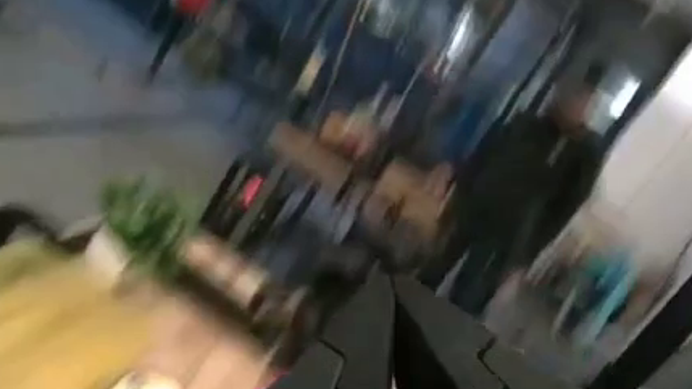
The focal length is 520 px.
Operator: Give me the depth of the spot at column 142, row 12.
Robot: 178.1 inches
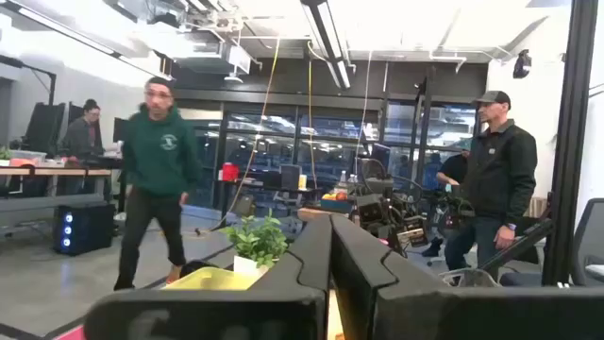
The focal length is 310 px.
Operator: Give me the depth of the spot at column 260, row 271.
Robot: 27.1 inches
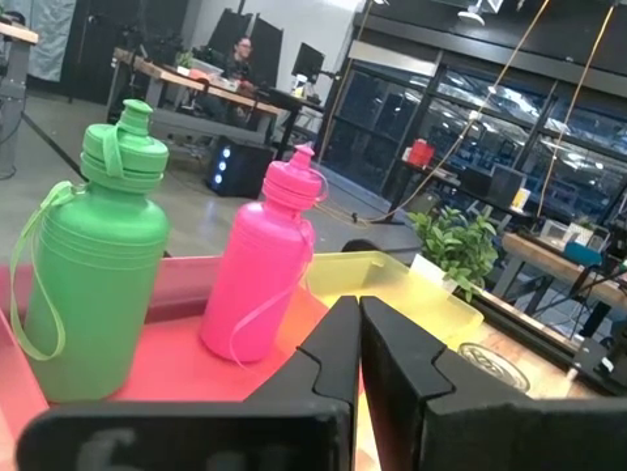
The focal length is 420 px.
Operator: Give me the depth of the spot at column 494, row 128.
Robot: 178.0 inches
